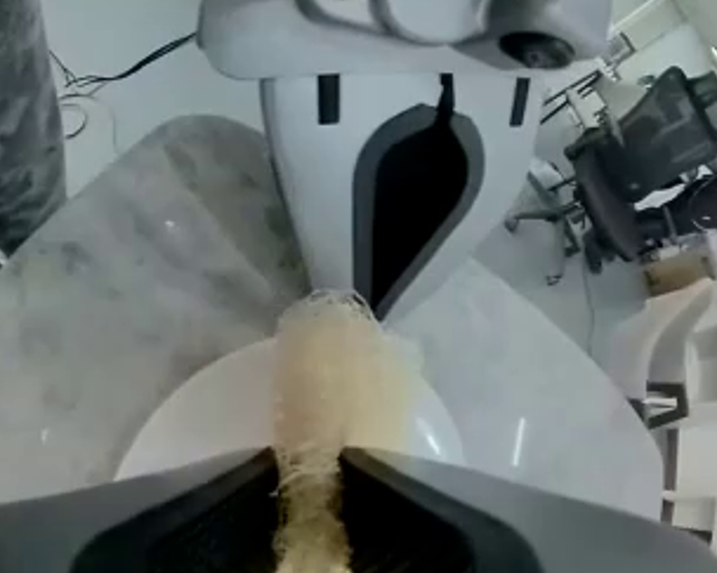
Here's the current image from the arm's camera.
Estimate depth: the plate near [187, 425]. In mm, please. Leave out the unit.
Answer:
111
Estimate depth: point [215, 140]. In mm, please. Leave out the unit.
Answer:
151
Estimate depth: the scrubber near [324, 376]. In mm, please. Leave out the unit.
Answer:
109
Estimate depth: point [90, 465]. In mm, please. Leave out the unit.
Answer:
94
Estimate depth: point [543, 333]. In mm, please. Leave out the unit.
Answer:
254
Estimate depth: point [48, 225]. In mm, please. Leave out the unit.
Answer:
103
